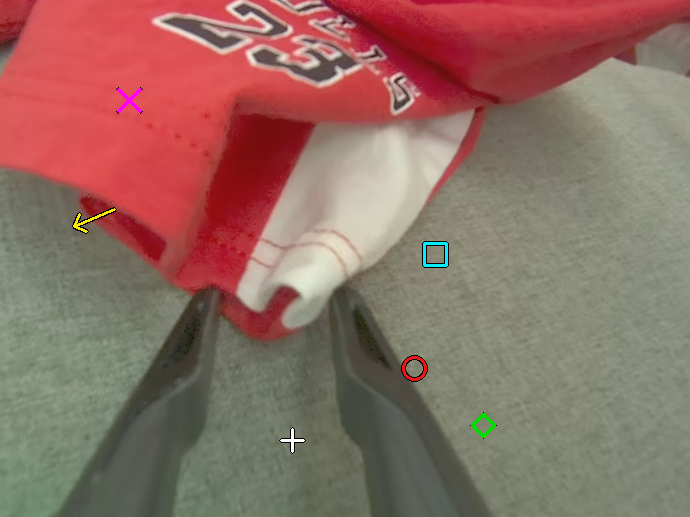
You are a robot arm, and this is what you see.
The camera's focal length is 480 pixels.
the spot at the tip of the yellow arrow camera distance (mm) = 97
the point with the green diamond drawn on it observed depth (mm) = 109
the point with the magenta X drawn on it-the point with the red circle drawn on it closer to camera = point with the magenta X drawn on it
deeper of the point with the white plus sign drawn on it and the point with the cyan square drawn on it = point with the cyan square drawn on it
